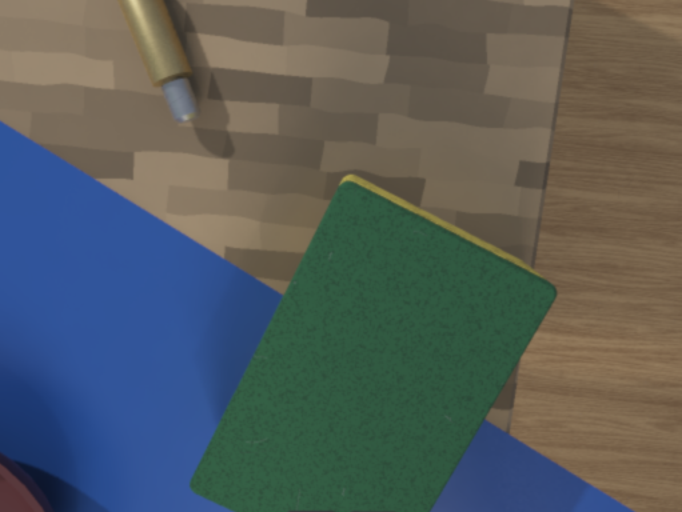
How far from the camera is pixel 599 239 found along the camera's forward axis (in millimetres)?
1038

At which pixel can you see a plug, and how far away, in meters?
[155, 36], 0.180 meters

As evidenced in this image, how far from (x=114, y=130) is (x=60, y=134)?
1.9cm

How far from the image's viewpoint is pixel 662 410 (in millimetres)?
1097

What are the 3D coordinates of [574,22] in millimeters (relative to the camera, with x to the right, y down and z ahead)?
(398, -399, 966)

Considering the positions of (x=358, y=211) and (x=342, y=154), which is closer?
(x=358, y=211)

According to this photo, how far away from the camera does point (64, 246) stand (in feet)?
0.682

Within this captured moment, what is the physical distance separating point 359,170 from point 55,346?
0.129m

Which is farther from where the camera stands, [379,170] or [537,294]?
[379,170]

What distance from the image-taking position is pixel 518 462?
0.712 ft

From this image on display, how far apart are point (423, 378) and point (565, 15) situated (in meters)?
0.126

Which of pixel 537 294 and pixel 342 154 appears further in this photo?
pixel 342 154

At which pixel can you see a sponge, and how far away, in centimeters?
(373,367), 17.4 centimeters

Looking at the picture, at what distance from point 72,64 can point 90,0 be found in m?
0.022

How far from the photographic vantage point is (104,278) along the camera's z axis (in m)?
0.210

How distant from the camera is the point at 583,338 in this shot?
107.5 cm

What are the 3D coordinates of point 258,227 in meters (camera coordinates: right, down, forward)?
(-0.029, -0.010, 0.204)

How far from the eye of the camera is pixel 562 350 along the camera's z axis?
1.081m

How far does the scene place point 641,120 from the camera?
3.260ft
